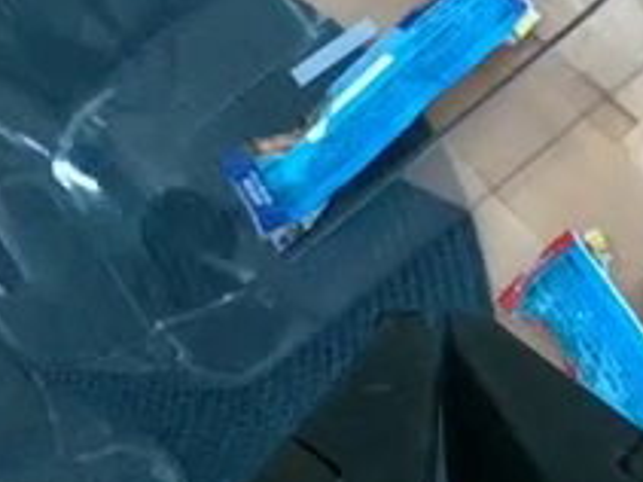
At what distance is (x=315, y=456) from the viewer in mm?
72

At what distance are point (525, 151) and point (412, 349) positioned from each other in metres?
0.281

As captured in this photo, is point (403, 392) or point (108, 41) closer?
point (403, 392)

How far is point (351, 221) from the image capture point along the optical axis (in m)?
0.371

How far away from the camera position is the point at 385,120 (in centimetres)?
35.5

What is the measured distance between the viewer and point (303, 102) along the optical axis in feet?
1.291

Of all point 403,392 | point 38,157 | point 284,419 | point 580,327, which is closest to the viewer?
point 403,392

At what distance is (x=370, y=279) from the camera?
0.362m

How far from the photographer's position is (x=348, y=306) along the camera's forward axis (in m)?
0.361

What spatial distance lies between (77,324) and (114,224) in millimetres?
42

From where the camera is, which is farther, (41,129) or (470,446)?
(41,129)

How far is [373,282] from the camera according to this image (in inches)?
14.22

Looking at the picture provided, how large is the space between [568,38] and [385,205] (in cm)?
9.5

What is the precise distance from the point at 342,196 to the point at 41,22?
0.571ft

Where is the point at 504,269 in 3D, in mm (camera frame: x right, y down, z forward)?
(65, 10, 352)

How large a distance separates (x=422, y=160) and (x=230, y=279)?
0.279 ft

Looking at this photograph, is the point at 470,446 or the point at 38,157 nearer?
the point at 470,446

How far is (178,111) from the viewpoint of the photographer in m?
0.410

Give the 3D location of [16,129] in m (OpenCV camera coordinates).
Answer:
(-0.131, -0.048, 0.431)

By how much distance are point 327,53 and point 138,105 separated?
84mm

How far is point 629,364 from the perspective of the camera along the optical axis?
309mm

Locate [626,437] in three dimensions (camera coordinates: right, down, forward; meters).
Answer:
(0.023, 0.015, 0.075)

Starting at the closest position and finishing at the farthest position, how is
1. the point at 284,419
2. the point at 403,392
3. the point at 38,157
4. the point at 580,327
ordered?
the point at 403,392
the point at 580,327
the point at 284,419
the point at 38,157
